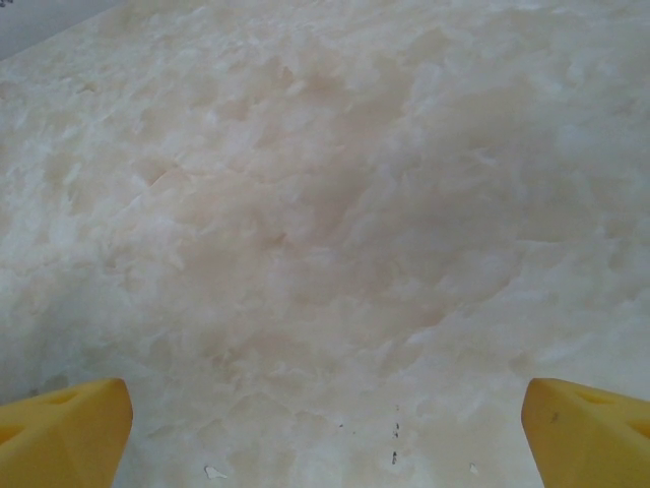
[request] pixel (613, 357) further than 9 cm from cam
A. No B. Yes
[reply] B. Yes
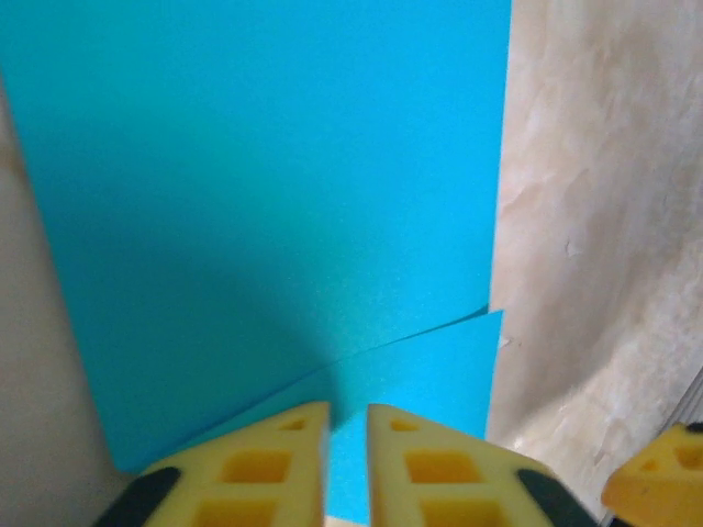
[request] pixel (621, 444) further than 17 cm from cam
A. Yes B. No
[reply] A. Yes
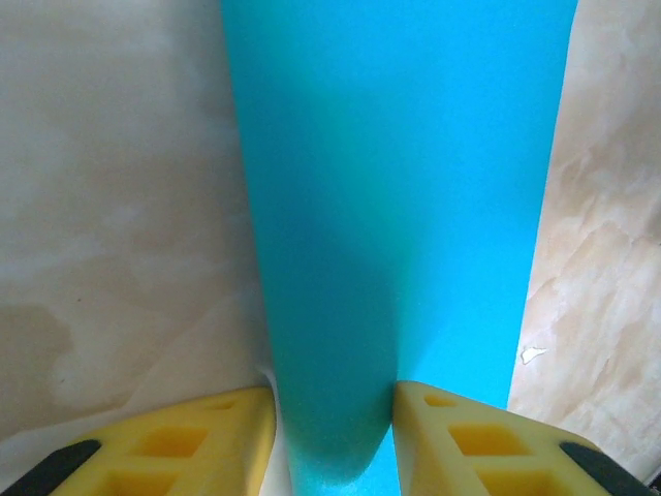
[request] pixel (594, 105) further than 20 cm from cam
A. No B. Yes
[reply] A. No
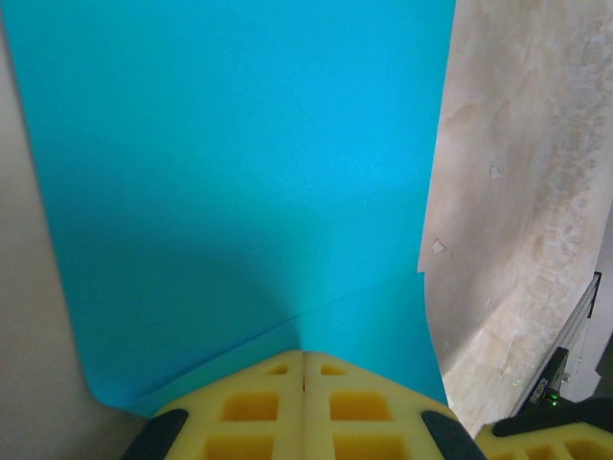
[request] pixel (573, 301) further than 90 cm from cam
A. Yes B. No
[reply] B. No
